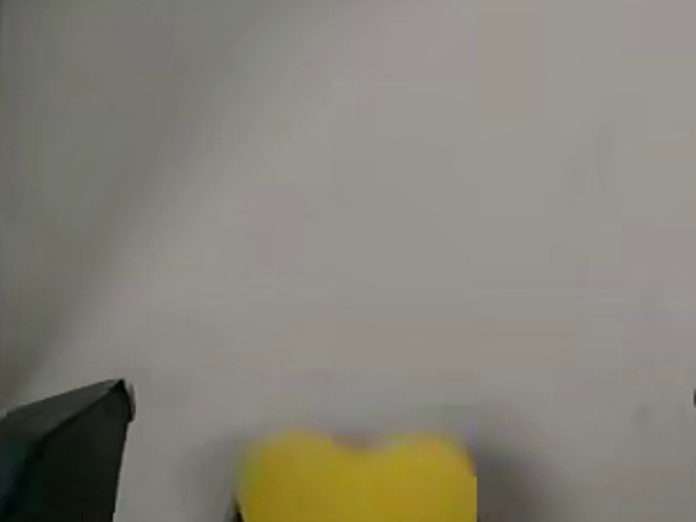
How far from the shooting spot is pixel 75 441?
0.267 feet

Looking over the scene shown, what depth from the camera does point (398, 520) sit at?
0.12m

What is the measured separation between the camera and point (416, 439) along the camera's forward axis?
124 mm

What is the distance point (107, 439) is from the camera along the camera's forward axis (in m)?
0.09
